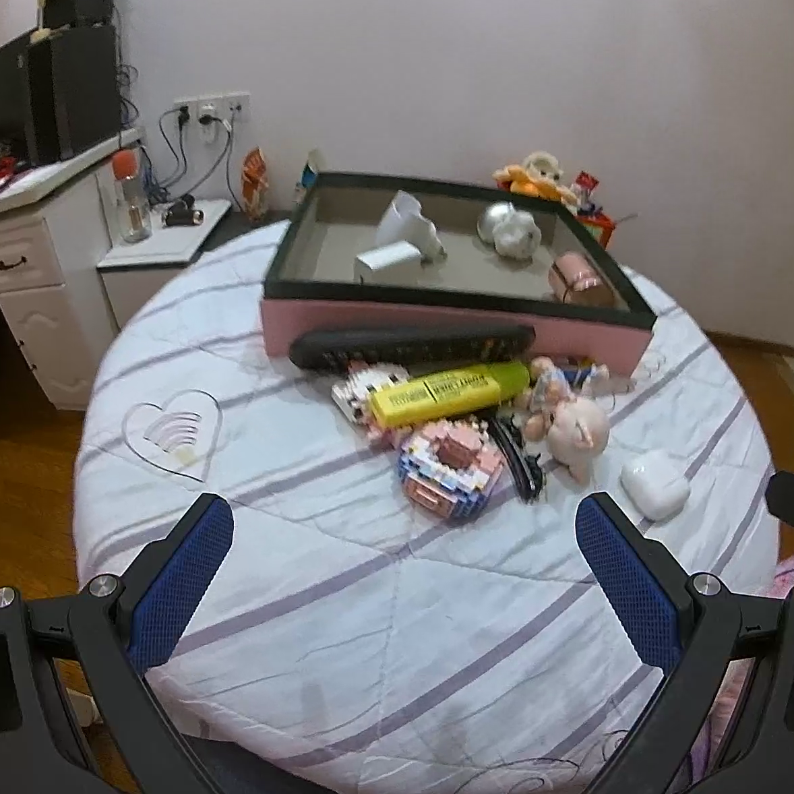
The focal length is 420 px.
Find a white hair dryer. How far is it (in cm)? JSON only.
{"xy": [404, 234], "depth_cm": 34.5}
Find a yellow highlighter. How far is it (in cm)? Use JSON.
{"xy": [448, 392], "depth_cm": 23.0}
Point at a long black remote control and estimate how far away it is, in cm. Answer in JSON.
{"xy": [411, 345], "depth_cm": 24.5}
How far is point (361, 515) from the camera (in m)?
0.199
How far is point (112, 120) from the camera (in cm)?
80.7
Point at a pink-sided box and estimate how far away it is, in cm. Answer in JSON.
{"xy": [455, 310], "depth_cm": 25.8}
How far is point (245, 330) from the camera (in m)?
0.290
